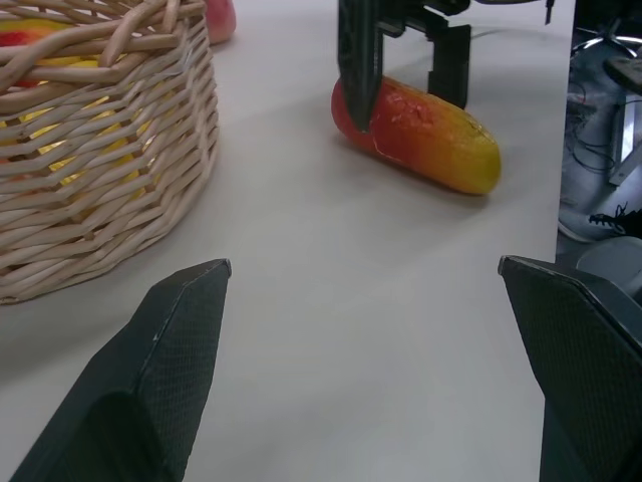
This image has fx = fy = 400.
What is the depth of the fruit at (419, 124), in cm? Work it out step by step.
Actual size ≈ 4.4 cm
Edge pixels: (402, 165), (432, 95)
Size in pixels = √((432 − 402)² + (165 − 95)²) = 76 px
Depth = focal length × actual size ÷ size in pixels = 400 × 4.4 ÷ 76 = 23.2 cm
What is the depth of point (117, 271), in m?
0.20
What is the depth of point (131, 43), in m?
0.14
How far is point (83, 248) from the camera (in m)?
0.17
